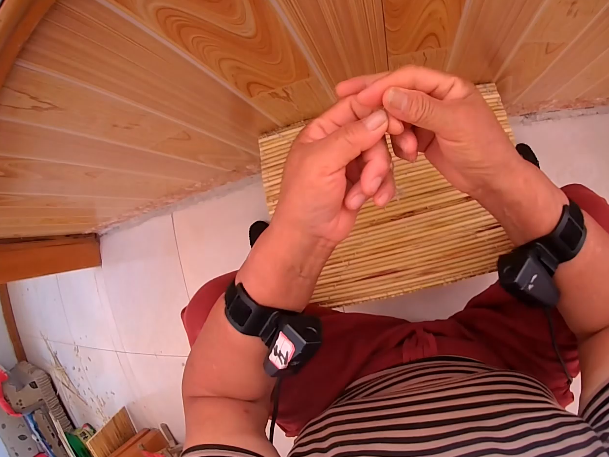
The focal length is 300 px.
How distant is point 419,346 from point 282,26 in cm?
42.6

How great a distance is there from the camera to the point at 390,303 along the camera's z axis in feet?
2.319

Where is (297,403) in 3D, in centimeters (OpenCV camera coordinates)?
(-1.7, 24.9, 37.5)

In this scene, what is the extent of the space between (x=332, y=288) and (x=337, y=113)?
1.145ft

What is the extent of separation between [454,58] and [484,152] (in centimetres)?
26.7

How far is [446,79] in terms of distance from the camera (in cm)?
17.2

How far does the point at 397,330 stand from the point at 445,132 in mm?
336

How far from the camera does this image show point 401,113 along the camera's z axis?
0.577ft

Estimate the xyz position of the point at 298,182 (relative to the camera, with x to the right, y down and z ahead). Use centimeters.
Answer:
(-0.4, -3.0, 20.0)

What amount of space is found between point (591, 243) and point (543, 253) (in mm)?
50

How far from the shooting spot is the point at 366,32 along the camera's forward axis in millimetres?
268

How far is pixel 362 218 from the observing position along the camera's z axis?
474mm

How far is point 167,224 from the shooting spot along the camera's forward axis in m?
0.942

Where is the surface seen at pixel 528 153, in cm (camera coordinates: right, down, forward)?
(55.1, -18.9, 57.6)

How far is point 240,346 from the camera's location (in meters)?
0.257

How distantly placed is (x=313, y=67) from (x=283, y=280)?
0.850 ft

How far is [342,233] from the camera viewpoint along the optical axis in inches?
9.23

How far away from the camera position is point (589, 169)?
21.33 inches
